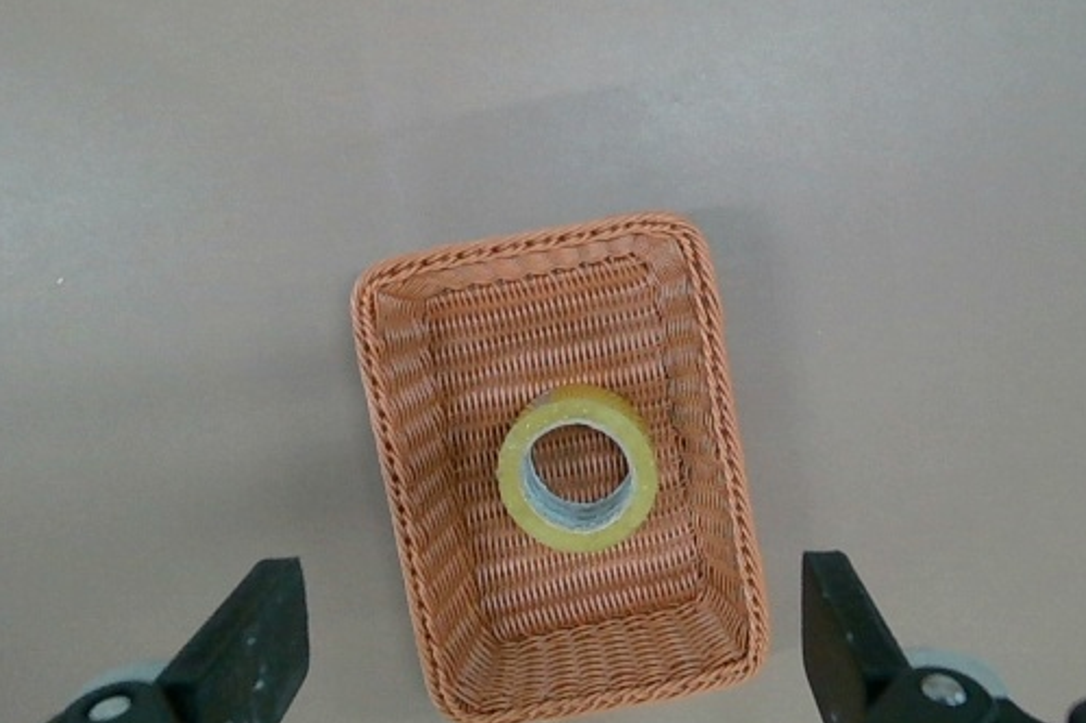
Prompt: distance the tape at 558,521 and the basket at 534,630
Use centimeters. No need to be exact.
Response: approx 10 centimetres

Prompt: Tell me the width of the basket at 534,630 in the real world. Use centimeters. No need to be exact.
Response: It's about 24 centimetres across.

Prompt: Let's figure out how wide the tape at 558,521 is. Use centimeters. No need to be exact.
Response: 11 centimetres

